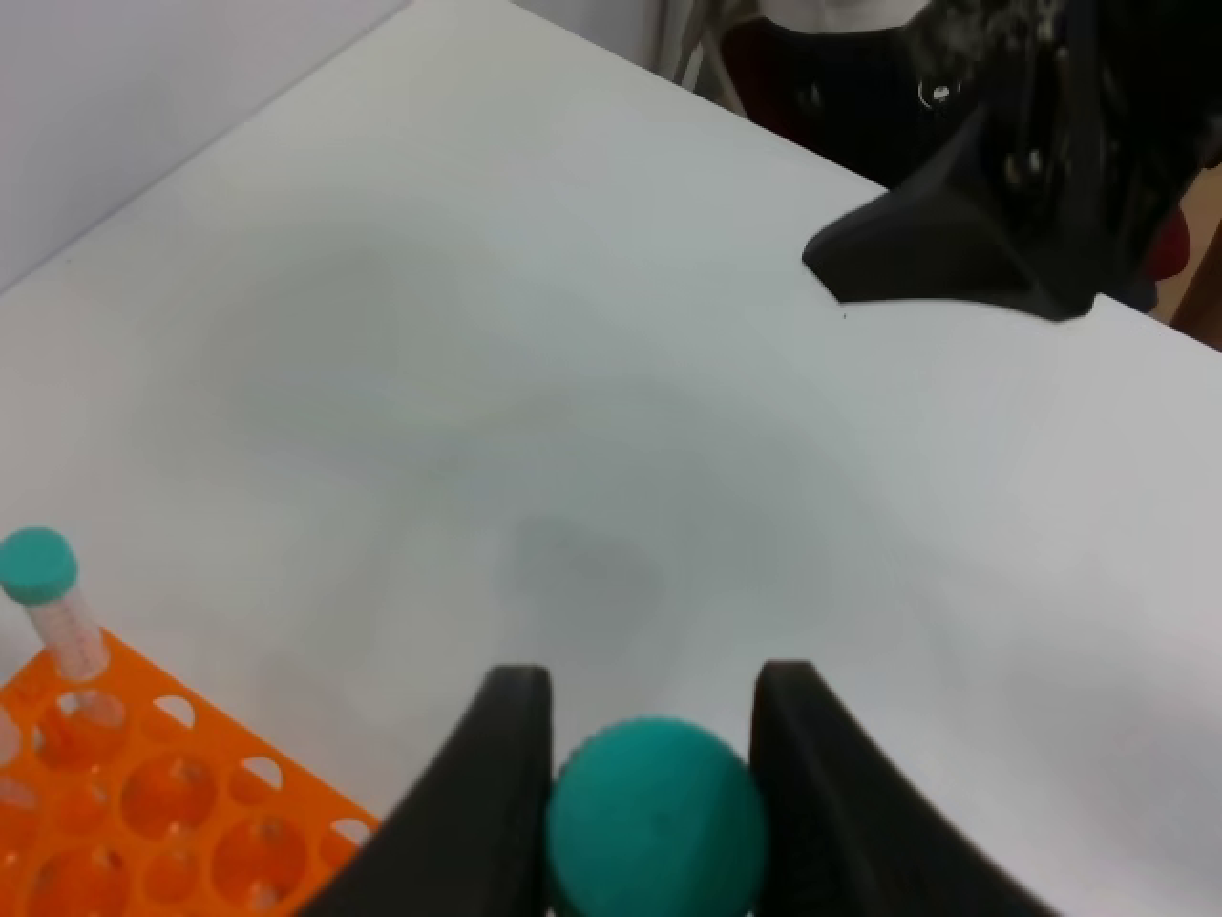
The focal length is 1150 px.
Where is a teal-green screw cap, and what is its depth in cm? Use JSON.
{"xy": [655, 810], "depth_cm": 10.4}
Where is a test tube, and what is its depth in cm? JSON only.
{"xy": [41, 572], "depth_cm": 32.8}
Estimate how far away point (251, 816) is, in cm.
37.5
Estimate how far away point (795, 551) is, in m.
0.484
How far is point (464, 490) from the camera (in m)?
0.480
